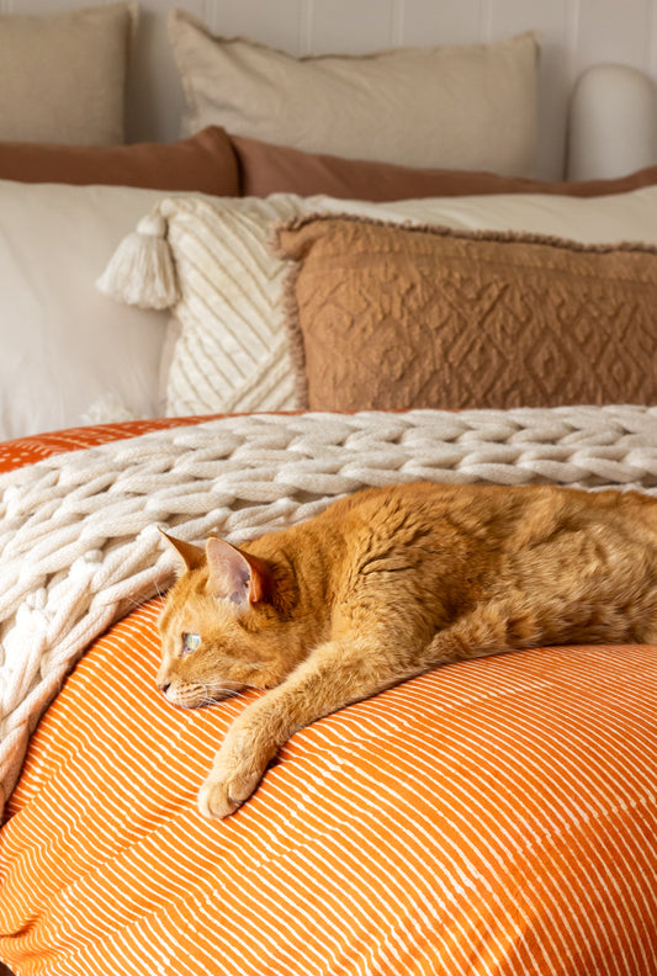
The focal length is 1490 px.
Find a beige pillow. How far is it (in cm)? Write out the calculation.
Location: (369, 99)
Endpoints: (181, 77), (534, 116)
Size in the image = √((534 - 181)² + (116 - 77)²) = 355 px
Physical size ≈ 53.1 cm
Depth = focal length · physical size / size in the image = 1490 · 53.1 / 355 = 222.9 cm
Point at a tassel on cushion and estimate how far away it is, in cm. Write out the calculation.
Location: (143, 268)
Endpoints: (134, 305), (155, 208)
Size in the image = √((155 - 134)² + (305 - 208)²) = 99 px
Physical size ≈ 10.9 cm
Depth = focal length · physical size / size in the image = 1490 · 10.9 / 99 = 164.1 cm
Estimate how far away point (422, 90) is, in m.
2.26
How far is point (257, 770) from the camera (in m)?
0.87
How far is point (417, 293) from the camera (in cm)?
149.1
